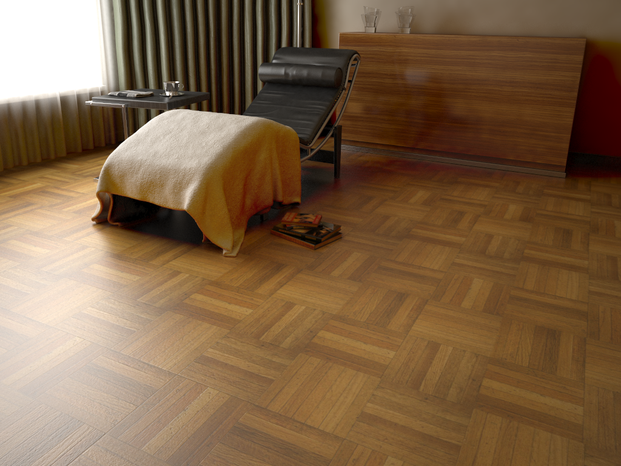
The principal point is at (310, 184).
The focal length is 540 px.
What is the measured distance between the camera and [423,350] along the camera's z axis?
1.66 meters

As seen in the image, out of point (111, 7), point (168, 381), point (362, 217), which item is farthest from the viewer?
point (111, 7)

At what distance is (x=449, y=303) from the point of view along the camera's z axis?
76.7 inches

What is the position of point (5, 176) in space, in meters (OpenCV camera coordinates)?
(-1.93, -0.05, 3.40)

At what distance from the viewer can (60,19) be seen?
3.61 metres

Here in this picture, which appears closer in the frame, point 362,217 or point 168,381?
point 168,381

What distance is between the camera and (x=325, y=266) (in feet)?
7.28

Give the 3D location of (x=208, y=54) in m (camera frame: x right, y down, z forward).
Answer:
(-0.81, -1.03, 4.25)

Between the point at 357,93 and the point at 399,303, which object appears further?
the point at 357,93

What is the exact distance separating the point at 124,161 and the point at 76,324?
0.90m

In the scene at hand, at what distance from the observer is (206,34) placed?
4.23m

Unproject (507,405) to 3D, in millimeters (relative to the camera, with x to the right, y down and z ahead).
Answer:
(525, 588, 1430)

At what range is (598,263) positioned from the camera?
2.29m

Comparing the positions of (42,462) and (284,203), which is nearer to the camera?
(42,462)

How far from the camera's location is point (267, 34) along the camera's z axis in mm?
4342

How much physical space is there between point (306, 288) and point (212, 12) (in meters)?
2.80

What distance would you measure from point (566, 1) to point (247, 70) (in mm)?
2407

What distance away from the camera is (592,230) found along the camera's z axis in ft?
8.73

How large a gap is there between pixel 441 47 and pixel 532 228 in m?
1.58

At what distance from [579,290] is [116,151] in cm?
208

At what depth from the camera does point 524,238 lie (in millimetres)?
2553

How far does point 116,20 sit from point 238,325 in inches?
118

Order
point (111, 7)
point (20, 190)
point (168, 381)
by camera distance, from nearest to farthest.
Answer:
point (168, 381) < point (20, 190) < point (111, 7)
